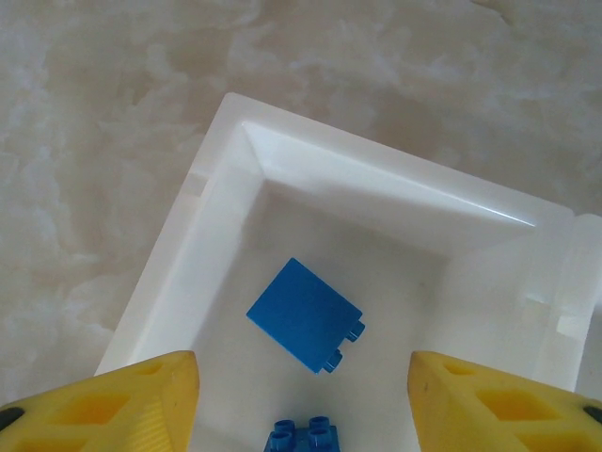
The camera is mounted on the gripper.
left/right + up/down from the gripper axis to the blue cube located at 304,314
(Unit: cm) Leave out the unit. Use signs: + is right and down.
(0.1, 2.7)

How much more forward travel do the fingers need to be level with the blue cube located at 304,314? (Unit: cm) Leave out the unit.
5.5

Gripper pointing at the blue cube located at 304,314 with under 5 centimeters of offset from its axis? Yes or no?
yes

